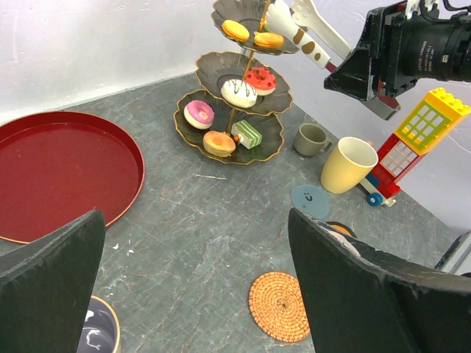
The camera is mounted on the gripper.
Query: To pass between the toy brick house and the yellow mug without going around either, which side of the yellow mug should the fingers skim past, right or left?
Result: right
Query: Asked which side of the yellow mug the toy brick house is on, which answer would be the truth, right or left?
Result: right
